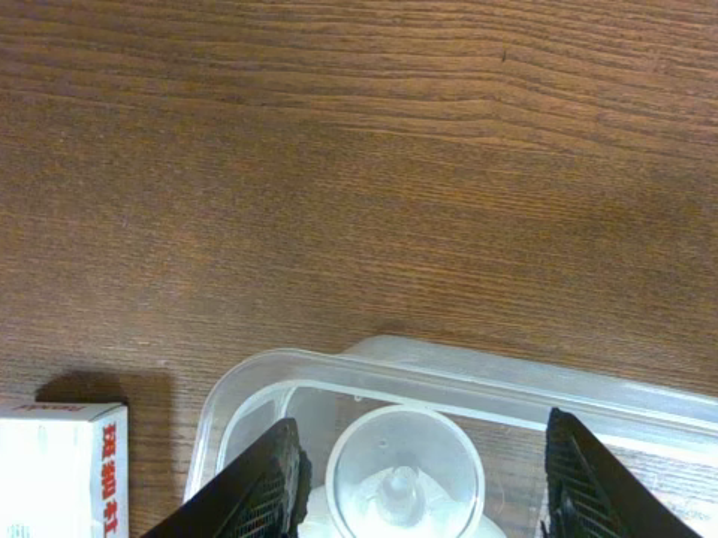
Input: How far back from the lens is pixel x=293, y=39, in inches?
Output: 8.2 inches.
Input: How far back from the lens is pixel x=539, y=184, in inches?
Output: 7.5 inches.
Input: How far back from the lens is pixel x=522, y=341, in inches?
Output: 7.6 inches.
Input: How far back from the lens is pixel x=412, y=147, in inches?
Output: 7.8 inches.
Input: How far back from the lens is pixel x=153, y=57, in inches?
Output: 8.7 inches.
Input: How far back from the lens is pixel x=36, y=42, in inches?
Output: 9.1 inches.
